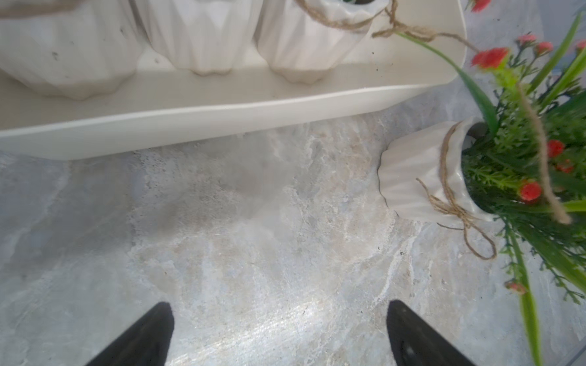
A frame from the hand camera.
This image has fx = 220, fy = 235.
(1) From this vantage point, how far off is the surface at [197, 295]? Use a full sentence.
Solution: The surface at [197, 295] has a depth from the camera of 0.169 metres.
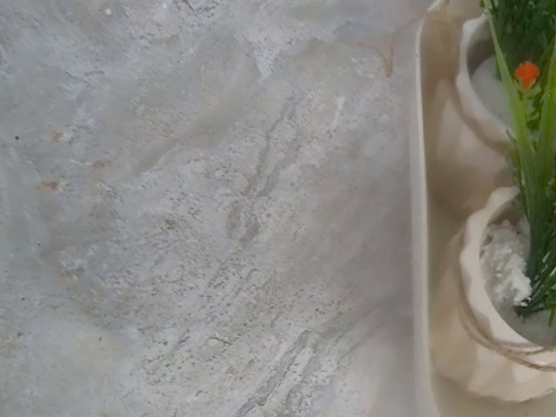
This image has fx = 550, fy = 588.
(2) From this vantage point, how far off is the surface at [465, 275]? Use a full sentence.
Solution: The surface at [465, 275] has a depth from the camera of 0.218 metres.
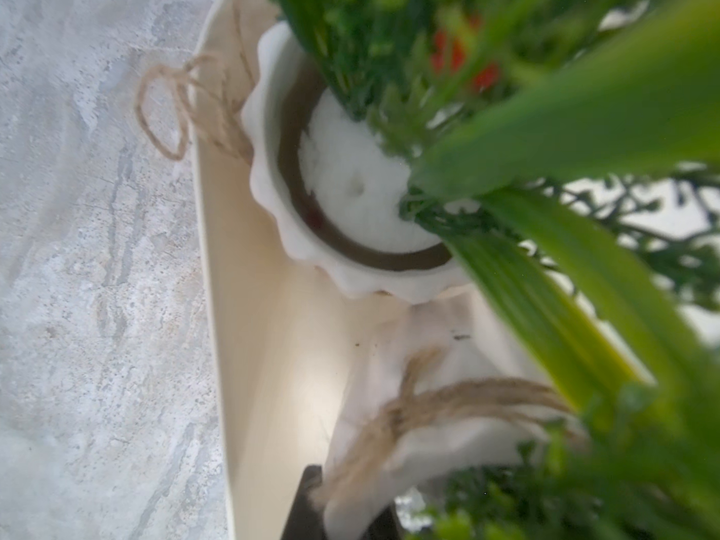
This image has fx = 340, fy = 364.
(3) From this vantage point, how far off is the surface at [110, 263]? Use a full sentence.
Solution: The surface at [110, 263] has a depth from the camera of 0.180 metres.
